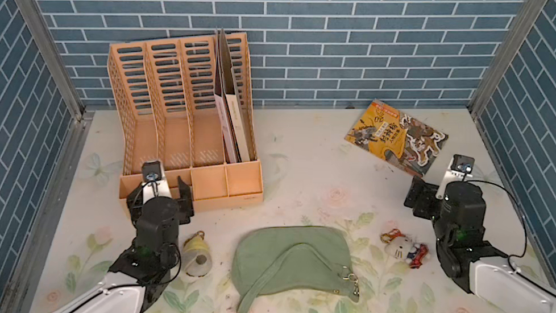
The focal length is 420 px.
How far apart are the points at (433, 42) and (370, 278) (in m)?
0.626
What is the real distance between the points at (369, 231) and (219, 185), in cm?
37.1
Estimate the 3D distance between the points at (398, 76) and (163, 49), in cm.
64.8
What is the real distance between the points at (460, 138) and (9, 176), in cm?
115.1
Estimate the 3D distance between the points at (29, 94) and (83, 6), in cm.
25.6
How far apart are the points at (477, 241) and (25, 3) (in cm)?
106.7
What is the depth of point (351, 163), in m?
1.123
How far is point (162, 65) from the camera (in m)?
1.057
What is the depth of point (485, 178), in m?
1.085
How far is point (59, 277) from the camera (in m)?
0.928
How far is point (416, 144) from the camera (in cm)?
113.7
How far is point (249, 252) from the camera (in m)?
0.907
